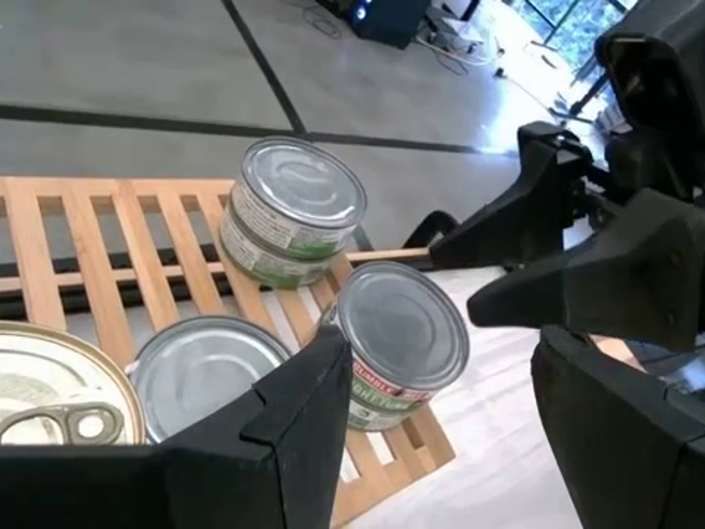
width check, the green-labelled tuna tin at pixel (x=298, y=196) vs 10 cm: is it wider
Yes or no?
no
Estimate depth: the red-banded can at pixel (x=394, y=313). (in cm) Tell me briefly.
Roughly 28.1 cm from the viewpoint.
